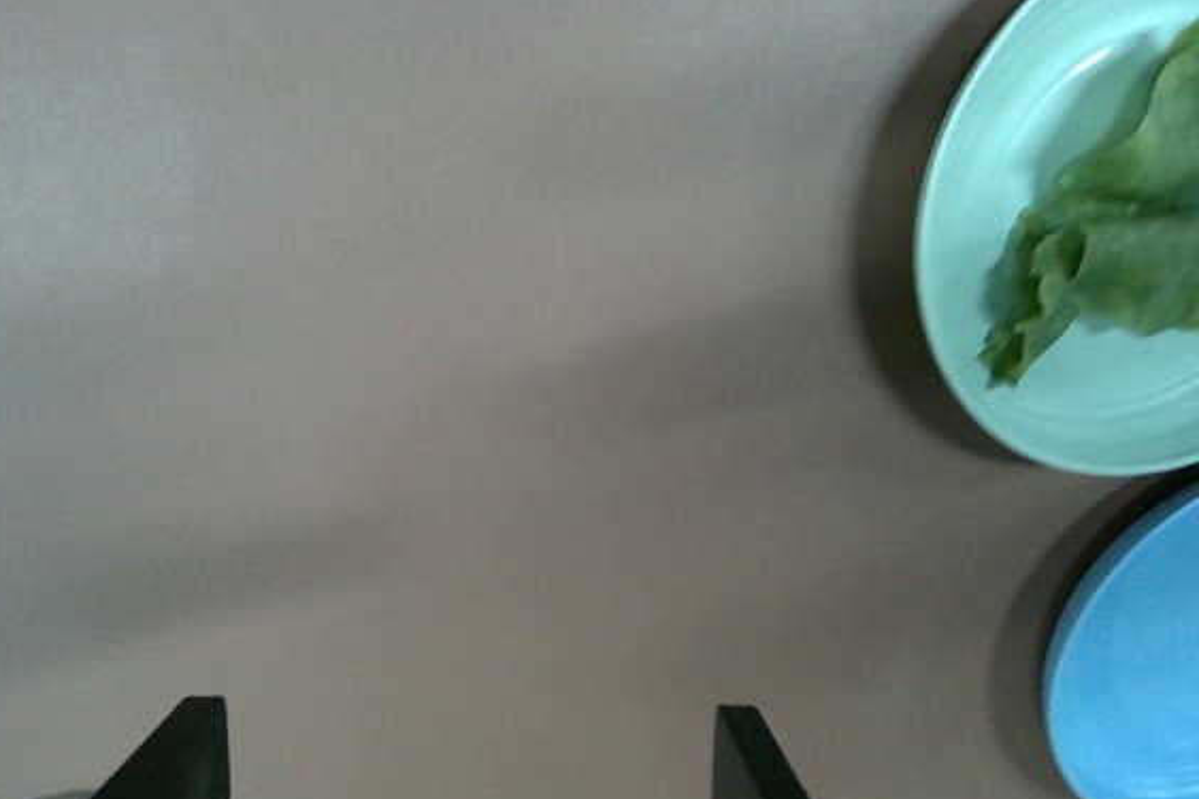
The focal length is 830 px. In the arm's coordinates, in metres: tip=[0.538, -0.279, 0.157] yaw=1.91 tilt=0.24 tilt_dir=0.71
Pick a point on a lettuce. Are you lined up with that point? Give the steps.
Lettuce: pixel (1104, 254)
Where the gripper would land: (460, 466)
Gap right in the picture ≈ 0.230 m
Gap up in the picture ≈ 0.077 m
Picture right, in the arm's axes = (cos(yaw), sin(yaw)) = (cos(1.91), sin(1.91)) = (-0.333, 0.943)
Picture up, in the arm's axes = (-sin(yaw), cos(yaw)) = (-0.943, -0.333)
Move = gap right * picture right + gap up * picture up = 0.230 * (-0.333, 0.943) + 0.077 * (-0.943, -0.333) = (-0.149, 0.191) m
Goal = tip + move = (0.538, -0.279) + (-0.149, 0.191) = (0.389, -0.088) m
Distance to move = sqrt((-0.149)^2 + 0.191^2) = 0.242 m
Lined up (within 0.02 m)? 0.242 >= 0.02, so no
